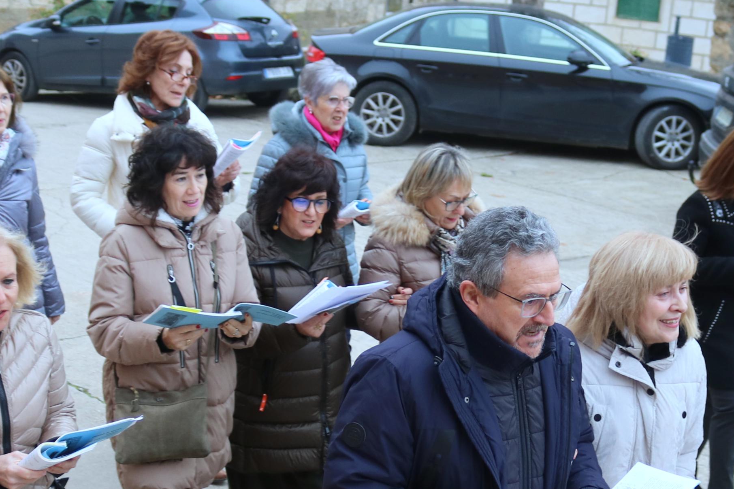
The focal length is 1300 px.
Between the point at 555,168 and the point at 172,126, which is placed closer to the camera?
the point at 172,126

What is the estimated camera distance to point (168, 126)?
4.27 meters

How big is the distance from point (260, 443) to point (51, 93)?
43.5ft

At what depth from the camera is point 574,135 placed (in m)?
13.7

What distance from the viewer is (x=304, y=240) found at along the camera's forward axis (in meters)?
4.47

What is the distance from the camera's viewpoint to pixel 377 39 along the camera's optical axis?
1391cm

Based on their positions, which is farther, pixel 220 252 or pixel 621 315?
pixel 220 252

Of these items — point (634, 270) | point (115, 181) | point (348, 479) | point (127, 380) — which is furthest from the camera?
point (115, 181)

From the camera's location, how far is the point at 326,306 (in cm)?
401

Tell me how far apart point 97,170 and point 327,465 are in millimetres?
2820

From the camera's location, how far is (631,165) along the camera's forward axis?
45.8 ft

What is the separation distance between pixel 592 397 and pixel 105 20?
1312cm

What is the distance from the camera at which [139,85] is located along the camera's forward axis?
5.44 metres

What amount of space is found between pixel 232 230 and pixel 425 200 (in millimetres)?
749

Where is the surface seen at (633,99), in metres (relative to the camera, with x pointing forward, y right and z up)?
(13.59, 2.81, 1.53)

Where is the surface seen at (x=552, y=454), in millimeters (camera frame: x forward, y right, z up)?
(3024, 438, -497)

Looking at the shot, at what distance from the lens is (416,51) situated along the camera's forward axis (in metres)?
13.8

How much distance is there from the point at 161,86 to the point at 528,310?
2855mm

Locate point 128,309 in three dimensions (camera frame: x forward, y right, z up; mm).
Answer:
(4116, -741, -206)

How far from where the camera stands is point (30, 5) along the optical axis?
24509 millimetres

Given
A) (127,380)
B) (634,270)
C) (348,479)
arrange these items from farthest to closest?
(127,380) → (634,270) → (348,479)

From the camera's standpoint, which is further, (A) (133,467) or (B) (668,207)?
(B) (668,207)

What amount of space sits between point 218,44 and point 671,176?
520 cm
